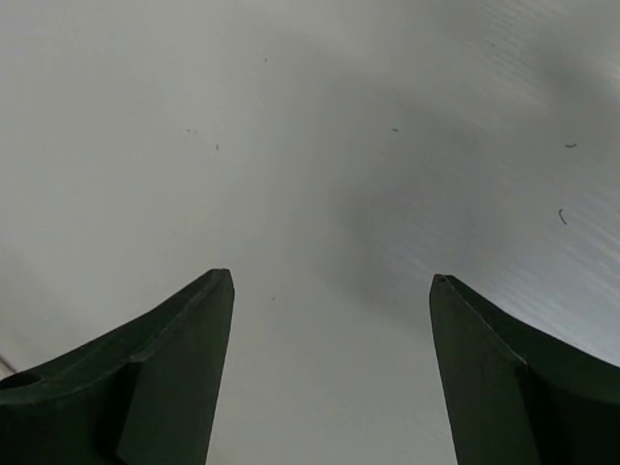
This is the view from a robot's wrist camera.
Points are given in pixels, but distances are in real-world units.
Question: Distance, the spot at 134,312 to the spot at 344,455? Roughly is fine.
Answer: 15cm

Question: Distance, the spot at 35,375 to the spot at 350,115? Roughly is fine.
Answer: 17cm

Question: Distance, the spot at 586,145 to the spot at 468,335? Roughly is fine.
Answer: 12cm

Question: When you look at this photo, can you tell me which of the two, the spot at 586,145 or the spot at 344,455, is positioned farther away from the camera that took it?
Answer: The spot at 344,455

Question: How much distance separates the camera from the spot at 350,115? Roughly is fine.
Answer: 22cm

